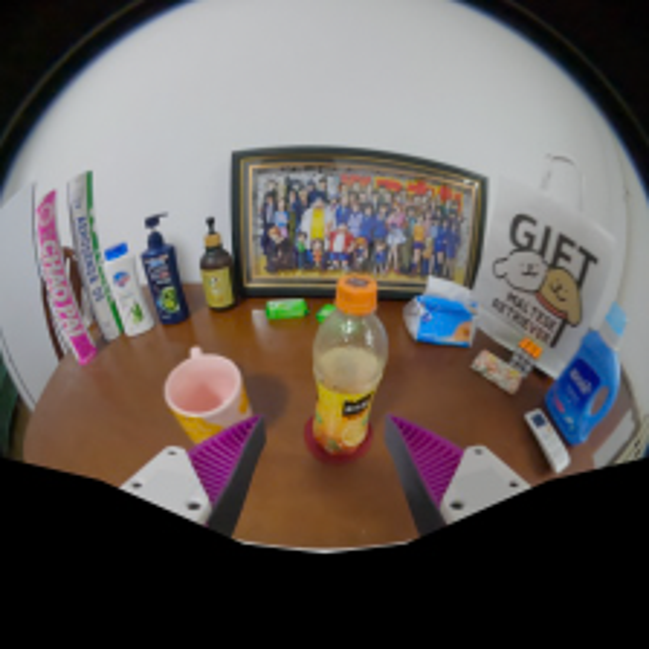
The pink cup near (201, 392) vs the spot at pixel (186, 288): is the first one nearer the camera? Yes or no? Yes
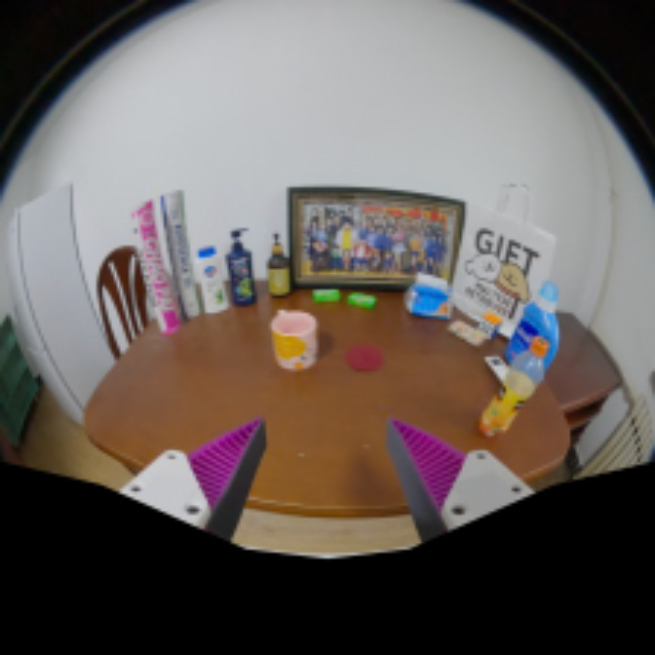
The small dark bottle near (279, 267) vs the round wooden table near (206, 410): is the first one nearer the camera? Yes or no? No
